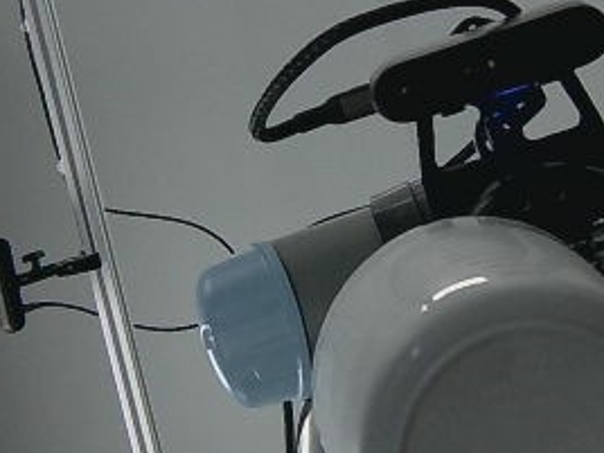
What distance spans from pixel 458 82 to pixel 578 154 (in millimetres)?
49

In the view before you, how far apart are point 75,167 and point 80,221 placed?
72mm

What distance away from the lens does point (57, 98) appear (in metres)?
1.375

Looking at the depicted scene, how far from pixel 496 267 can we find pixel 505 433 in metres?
0.038

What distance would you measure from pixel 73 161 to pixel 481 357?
4.058 feet

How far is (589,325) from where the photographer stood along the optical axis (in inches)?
8.20

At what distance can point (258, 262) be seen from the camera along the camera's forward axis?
491 mm

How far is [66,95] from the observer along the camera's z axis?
1.381 metres

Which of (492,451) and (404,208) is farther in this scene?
(404,208)

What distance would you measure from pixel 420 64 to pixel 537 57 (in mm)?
41

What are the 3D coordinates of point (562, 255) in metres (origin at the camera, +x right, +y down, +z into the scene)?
(0.060, 0.007, 0.241)

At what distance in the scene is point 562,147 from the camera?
1.189 ft

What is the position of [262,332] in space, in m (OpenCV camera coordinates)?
(-0.017, 0.047, 0.479)

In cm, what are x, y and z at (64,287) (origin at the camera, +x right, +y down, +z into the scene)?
(-35.2, 8.9, 161.3)

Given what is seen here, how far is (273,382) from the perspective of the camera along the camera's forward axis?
48.8 centimetres

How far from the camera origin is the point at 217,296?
1.607 feet

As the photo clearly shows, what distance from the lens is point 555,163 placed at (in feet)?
1.159

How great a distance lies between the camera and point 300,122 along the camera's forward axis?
1.384 feet

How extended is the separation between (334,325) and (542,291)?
9.8cm
